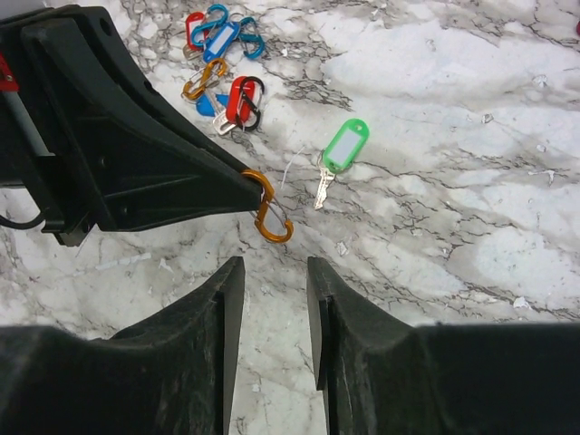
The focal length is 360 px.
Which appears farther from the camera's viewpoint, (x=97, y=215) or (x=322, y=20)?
(x=322, y=20)

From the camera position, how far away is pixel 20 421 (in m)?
0.032

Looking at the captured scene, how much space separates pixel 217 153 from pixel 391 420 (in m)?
0.164

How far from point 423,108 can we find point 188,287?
0.793ft

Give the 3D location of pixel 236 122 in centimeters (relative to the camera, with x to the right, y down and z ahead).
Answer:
(-4.8, -8.5, 31.6)

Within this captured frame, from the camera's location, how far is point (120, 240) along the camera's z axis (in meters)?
0.336

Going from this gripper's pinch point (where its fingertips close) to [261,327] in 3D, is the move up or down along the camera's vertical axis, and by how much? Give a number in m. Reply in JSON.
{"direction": "down", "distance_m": 0.066}

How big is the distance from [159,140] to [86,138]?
3.2cm

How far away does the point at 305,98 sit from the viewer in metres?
0.313

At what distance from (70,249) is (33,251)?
50 mm

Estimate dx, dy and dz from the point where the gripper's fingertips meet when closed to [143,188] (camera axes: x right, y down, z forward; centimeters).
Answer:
(-6.9, -3.4, 3.4)

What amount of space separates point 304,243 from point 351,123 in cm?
10.3

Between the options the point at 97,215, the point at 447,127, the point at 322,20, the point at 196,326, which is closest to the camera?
the point at 196,326

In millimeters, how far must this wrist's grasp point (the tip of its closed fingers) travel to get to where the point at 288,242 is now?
137

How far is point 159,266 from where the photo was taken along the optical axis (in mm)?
317

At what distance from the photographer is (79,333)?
0.325 meters

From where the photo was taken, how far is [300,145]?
0.303 m

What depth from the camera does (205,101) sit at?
0.341 m

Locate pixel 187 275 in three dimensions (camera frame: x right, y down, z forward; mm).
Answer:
(-90, 48, 307)

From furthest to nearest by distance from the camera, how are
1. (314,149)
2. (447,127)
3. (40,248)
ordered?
(40,248), (314,149), (447,127)

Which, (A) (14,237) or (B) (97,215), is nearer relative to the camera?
(B) (97,215)

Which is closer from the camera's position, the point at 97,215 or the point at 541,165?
the point at 97,215

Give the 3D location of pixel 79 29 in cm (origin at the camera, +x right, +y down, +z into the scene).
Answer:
(-8.9, -8.0, 14.8)

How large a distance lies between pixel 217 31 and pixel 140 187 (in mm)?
247

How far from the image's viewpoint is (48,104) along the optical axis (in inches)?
5.78

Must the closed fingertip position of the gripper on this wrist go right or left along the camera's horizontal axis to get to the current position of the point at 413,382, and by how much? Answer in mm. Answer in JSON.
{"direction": "right", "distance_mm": 21}

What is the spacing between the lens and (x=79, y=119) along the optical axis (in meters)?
0.157
